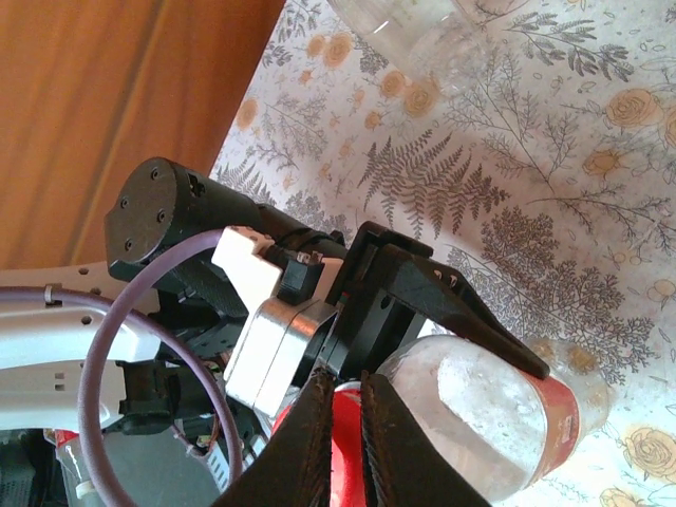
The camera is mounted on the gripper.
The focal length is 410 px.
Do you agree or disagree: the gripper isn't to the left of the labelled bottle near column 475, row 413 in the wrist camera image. disagree
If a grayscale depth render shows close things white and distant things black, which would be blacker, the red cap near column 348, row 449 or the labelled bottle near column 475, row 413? the labelled bottle
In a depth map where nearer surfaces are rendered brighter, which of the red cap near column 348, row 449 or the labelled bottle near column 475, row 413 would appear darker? the labelled bottle
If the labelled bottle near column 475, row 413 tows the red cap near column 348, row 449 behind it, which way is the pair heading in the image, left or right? right
